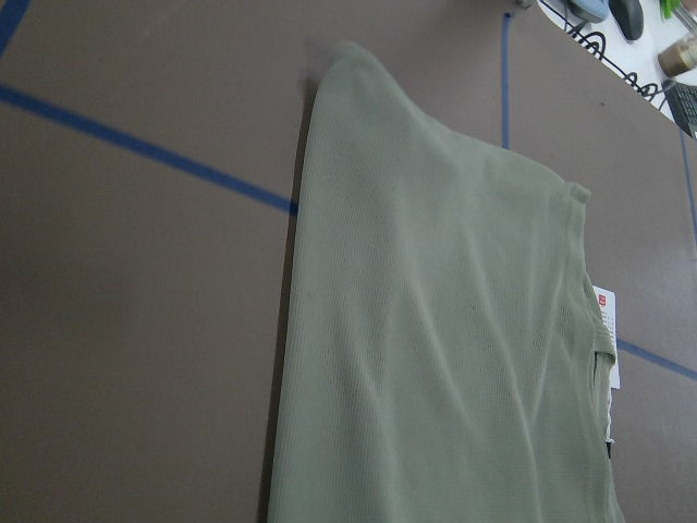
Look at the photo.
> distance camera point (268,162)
341 mm
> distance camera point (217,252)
304 mm
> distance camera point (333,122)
382 mm
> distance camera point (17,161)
258 mm
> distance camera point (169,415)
265 mm
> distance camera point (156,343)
271 mm
